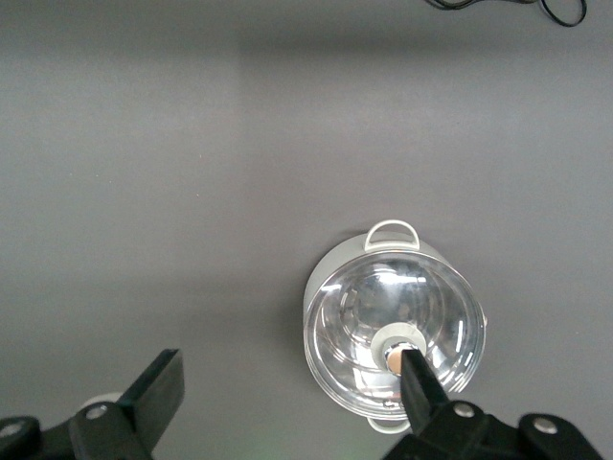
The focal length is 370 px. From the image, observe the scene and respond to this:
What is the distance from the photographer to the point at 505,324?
62.1 centimetres

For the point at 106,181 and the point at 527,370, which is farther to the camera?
the point at 527,370

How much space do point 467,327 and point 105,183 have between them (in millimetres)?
590

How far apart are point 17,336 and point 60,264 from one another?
6.20 inches

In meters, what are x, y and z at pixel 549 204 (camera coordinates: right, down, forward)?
(0.383, -0.043, 0.585)

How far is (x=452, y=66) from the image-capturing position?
0.55m

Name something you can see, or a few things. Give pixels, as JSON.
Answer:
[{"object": "glass lid", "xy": [395, 335]}]

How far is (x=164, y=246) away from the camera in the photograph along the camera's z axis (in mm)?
606

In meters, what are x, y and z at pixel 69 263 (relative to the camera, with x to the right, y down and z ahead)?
(-0.399, 0.053, 0.613)

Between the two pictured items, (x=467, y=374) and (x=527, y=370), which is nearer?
(x=467, y=374)

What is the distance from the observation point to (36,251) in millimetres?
610

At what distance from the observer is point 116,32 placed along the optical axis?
1.807 feet

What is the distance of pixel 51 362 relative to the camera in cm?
64.3

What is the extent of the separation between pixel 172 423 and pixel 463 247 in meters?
0.59

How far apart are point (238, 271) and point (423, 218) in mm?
313

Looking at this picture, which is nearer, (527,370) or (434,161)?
(434,161)

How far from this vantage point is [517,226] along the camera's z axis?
59.2cm

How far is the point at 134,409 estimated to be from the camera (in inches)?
4.68
